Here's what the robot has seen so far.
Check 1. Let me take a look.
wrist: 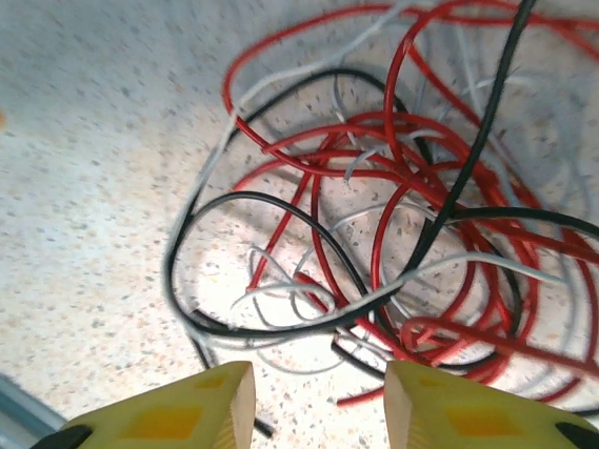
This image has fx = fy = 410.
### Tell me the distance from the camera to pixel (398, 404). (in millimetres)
78 mm.

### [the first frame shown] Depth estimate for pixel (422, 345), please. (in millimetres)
165 mm.

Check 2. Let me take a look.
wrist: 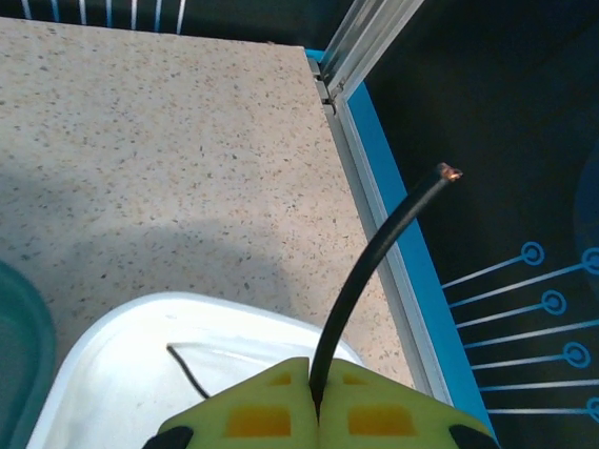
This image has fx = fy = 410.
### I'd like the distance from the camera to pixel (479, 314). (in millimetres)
337 mm.

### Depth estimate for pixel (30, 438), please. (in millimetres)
166 mm.

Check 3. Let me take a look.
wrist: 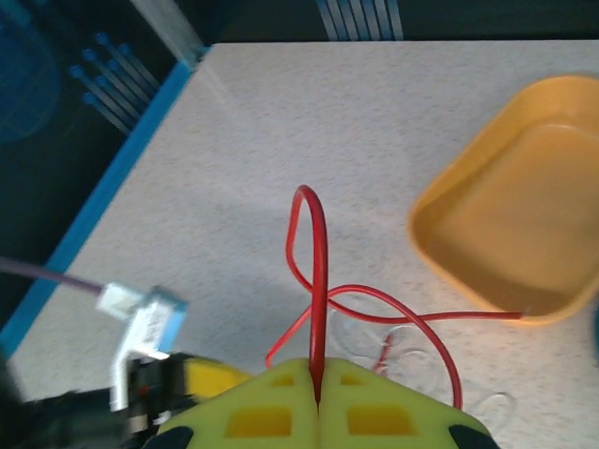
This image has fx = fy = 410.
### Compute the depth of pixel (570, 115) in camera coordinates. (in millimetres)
419 mm.

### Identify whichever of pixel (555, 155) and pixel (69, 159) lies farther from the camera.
Pixel (69, 159).

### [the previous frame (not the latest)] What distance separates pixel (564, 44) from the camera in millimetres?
253 mm.

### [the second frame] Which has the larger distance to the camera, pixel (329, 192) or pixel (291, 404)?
Pixel (329, 192).

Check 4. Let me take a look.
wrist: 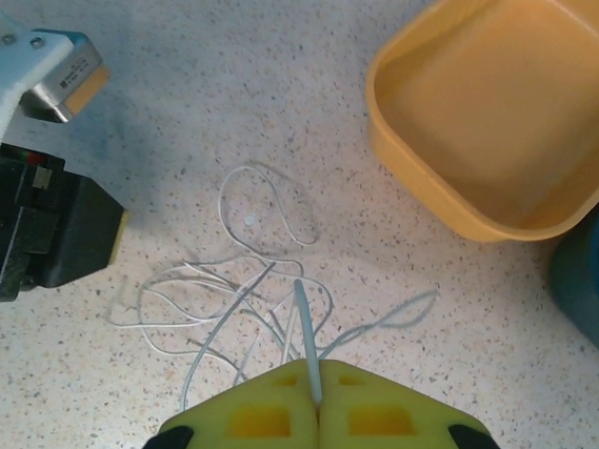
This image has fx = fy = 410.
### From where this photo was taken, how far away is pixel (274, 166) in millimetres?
315 mm.

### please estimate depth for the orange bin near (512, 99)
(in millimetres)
326 mm.

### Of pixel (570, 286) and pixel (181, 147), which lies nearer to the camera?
Pixel (570, 286).

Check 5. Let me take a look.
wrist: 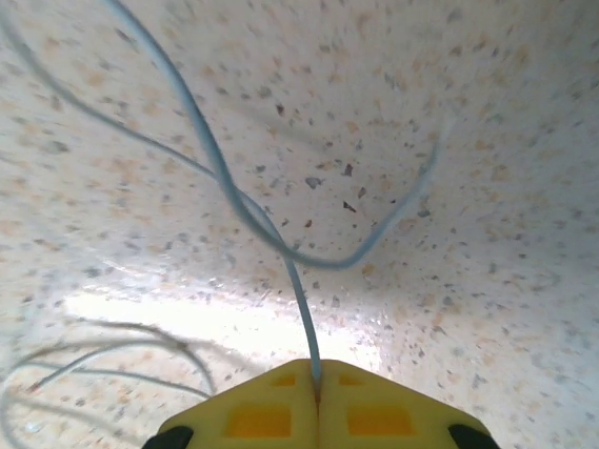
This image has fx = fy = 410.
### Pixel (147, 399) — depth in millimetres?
133 mm.

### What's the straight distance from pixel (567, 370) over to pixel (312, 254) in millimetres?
86 mm.

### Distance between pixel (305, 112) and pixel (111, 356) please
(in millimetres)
96 mm.

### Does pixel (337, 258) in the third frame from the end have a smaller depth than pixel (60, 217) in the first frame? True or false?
False.

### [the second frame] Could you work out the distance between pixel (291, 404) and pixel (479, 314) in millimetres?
309 mm.

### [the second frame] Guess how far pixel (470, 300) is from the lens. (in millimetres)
343 mm.

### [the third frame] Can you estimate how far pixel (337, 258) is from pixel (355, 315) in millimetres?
76 mm.

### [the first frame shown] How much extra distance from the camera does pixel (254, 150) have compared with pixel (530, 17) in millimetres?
45 mm.

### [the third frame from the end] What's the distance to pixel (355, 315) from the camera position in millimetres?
418 mm.

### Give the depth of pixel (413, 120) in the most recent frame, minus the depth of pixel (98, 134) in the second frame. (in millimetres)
-187 mm.

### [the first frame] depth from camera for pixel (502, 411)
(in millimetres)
67 mm.

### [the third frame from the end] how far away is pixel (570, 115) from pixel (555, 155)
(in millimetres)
42 mm.

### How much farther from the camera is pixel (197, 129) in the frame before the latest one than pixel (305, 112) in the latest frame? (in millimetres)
214 mm.

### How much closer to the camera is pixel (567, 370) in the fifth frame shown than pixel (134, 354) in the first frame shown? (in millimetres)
98 mm.

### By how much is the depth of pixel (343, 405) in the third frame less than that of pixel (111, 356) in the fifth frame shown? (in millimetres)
60 mm.

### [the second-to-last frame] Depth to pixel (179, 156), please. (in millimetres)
317 mm.

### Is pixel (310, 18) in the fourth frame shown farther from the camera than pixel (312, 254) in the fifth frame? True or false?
True.

